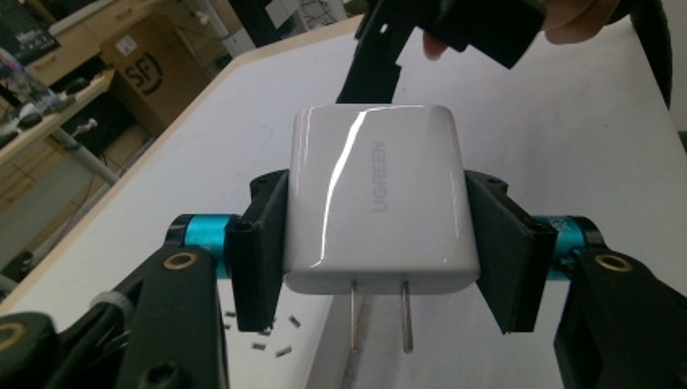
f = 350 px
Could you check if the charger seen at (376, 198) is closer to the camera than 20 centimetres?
yes
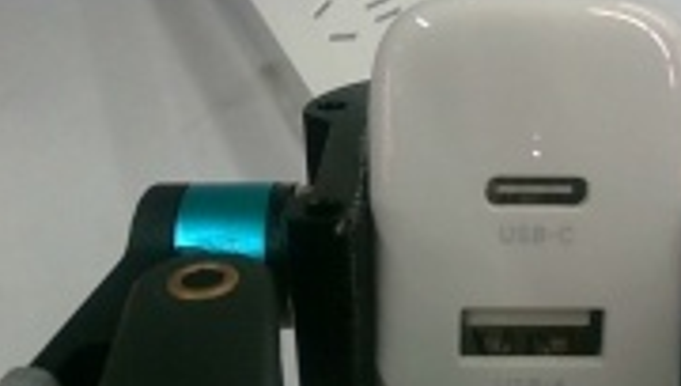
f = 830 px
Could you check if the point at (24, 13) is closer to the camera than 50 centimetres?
yes
